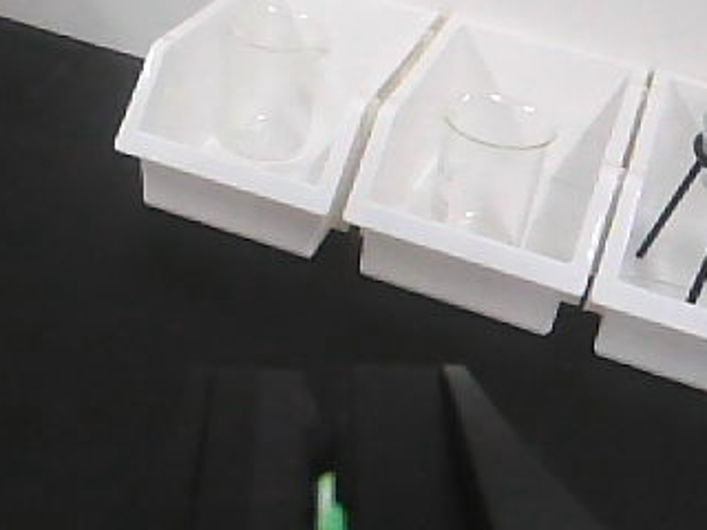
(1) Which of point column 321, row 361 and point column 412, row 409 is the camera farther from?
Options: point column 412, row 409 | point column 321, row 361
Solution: point column 321, row 361
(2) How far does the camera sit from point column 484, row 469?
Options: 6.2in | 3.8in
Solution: 3.8in
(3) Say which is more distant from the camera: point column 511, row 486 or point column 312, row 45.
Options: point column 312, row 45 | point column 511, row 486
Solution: point column 312, row 45
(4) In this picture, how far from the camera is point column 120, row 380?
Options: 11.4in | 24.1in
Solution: 24.1in
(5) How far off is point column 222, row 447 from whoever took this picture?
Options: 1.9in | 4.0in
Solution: 4.0in
